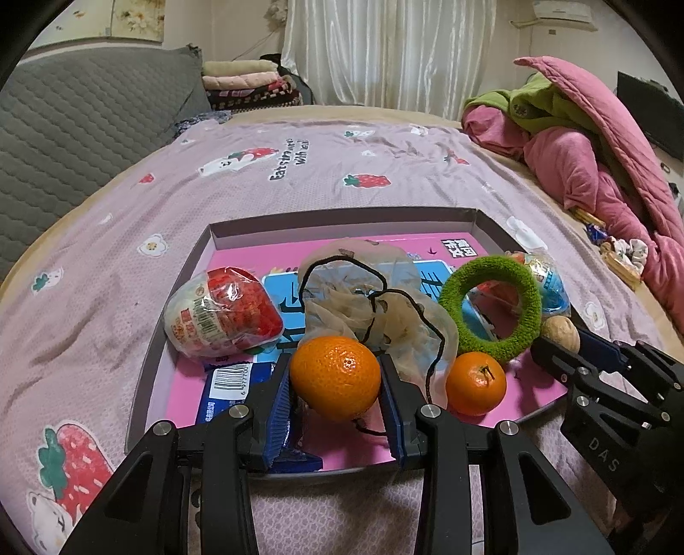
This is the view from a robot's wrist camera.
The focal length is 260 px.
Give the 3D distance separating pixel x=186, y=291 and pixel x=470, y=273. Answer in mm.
187 mm
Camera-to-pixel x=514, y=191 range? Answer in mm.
396 mm
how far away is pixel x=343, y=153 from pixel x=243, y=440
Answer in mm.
528 mm
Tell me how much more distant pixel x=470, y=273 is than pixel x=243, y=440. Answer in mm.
104 mm
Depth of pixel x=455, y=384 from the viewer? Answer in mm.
121 mm
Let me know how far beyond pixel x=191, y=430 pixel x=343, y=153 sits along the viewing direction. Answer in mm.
412 mm
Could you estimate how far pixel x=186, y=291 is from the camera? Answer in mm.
140 mm
